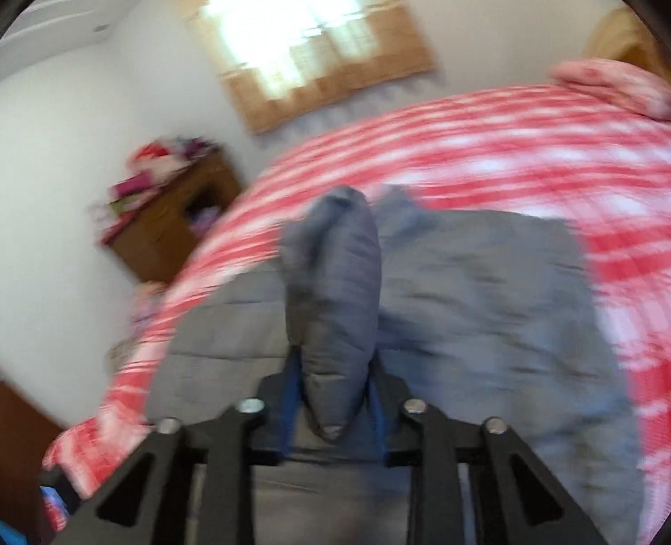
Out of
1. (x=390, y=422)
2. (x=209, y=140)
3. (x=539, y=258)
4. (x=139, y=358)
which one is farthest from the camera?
(x=209, y=140)

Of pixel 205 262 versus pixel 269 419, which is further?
pixel 205 262

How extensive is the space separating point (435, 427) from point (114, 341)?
6.965 feet

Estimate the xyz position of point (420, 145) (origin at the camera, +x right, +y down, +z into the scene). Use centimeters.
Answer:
(18.6, -27.8, 53.0)

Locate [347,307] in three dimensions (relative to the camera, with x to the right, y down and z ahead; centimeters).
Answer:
(0.4, 1.3, 9.9)

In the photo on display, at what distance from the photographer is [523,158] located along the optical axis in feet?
1.092

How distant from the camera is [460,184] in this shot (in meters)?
0.348

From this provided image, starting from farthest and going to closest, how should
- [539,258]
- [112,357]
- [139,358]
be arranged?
[112,357], [139,358], [539,258]

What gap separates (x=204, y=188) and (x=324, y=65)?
1.301 metres

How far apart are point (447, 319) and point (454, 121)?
2.107 ft

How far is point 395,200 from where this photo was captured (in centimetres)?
30.9

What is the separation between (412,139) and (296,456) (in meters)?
0.657

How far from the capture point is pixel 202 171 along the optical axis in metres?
1.833

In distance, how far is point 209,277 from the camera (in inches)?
17.93

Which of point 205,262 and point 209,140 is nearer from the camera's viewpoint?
point 205,262

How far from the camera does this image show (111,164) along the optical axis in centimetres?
153.5

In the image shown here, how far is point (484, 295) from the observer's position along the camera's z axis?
0.607 ft

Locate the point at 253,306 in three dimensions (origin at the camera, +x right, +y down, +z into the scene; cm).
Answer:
(-9.3, 3.8, 30.1)

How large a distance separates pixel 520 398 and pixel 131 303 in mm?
1929

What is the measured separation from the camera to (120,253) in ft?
4.779

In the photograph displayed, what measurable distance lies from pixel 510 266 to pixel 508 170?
0.763 feet

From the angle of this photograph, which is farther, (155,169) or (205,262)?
(155,169)

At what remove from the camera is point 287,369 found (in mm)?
98
